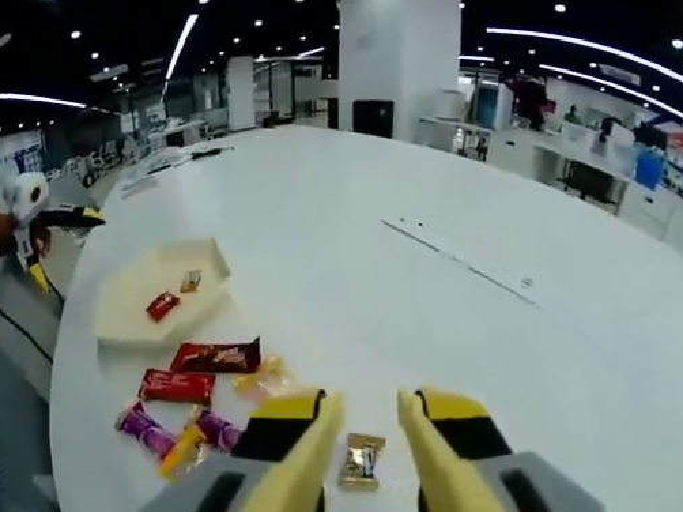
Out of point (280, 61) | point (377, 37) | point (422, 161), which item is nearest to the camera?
point (422, 161)

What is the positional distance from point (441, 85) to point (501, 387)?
341.1 cm

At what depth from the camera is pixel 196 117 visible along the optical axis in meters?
5.341

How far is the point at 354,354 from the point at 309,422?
181mm

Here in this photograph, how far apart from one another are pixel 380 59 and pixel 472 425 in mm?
3287

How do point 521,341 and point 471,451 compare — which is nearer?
point 471,451

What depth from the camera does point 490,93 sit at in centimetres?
181.7

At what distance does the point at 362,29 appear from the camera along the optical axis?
2.516 metres

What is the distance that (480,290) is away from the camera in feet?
1.043

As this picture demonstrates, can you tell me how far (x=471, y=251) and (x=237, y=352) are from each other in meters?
0.342

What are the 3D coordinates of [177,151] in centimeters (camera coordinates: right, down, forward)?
(-83.9, -52.5, 121.1)

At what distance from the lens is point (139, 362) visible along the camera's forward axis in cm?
23.9

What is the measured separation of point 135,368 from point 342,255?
30.5 cm

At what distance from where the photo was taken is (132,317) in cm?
29.1

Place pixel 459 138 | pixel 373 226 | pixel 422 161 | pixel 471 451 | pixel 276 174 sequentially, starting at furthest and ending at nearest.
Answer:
pixel 459 138, pixel 422 161, pixel 276 174, pixel 373 226, pixel 471 451

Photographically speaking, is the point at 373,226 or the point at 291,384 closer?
the point at 291,384

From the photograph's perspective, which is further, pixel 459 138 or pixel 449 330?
pixel 459 138

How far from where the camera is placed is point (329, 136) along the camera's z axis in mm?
1294

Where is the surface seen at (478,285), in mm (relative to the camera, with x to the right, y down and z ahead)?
(170, 36, 327)

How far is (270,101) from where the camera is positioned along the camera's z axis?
6078mm

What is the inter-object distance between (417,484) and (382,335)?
149 mm

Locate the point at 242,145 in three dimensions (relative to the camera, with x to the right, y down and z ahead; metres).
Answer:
(-0.497, -0.546, 1.287)

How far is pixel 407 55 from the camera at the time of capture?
233.3cm
